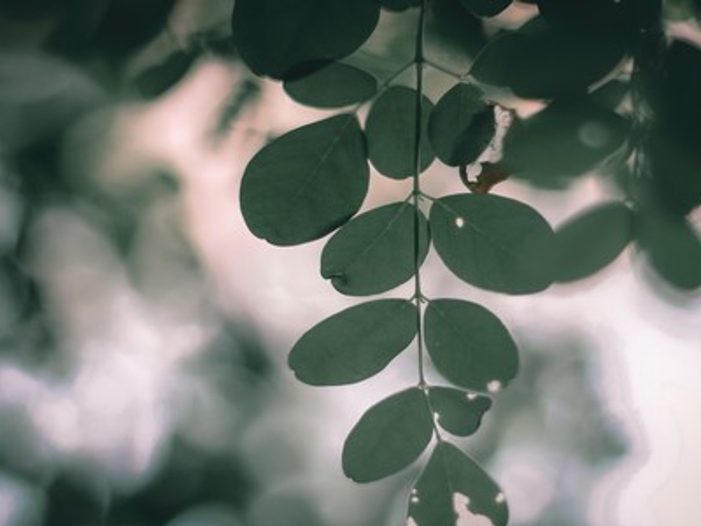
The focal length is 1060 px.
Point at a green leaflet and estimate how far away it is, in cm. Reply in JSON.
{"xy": [305, 181], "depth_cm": 25.3}
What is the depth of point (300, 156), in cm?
25.3
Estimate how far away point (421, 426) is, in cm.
28.2
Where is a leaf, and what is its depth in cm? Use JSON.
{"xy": [551, 58], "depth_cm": 24.3}
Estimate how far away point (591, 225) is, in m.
0.25
